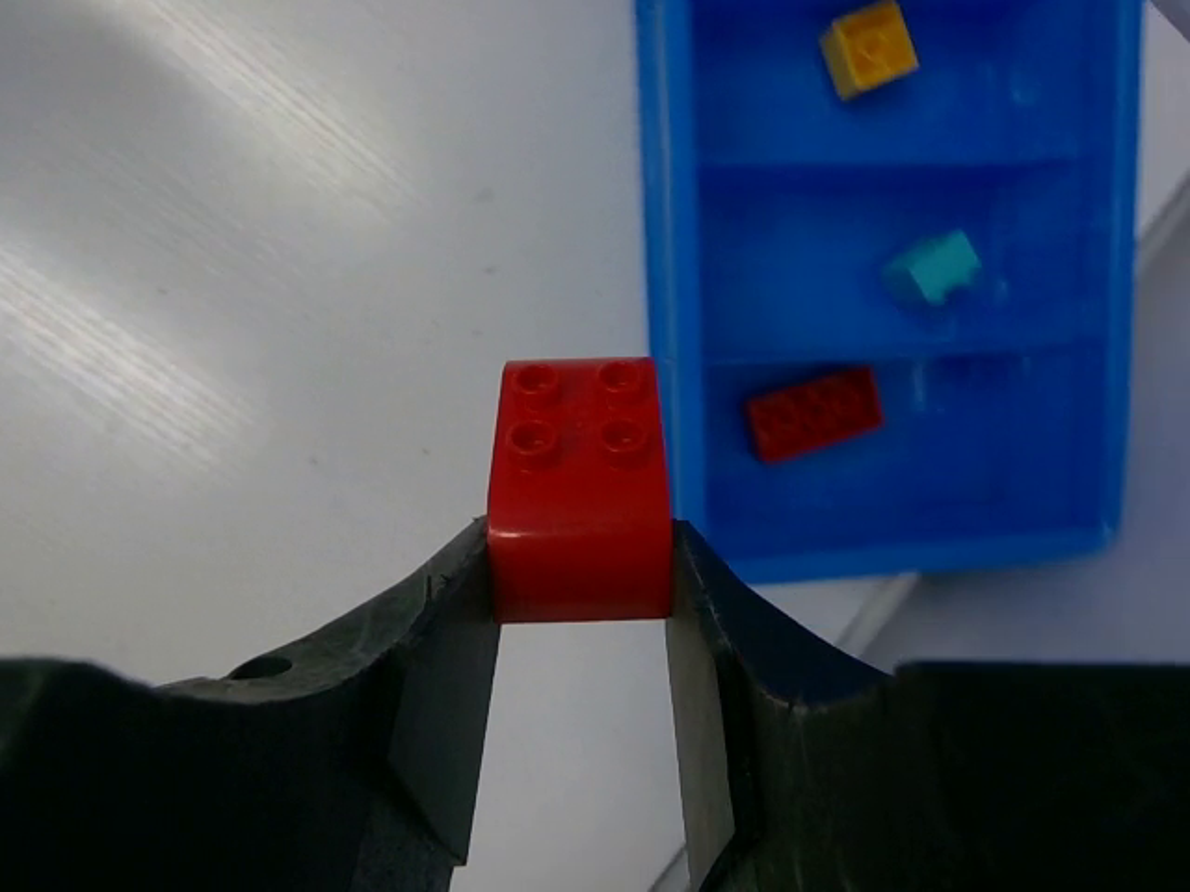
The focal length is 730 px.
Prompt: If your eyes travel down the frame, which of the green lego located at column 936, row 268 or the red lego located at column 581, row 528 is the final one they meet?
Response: the red lego

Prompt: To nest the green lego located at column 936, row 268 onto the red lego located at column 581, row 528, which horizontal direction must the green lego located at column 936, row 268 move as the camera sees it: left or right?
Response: left

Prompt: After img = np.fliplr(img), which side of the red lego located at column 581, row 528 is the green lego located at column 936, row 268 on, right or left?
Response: left

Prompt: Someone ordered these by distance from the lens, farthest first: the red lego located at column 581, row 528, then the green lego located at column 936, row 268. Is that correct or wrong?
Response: wrong

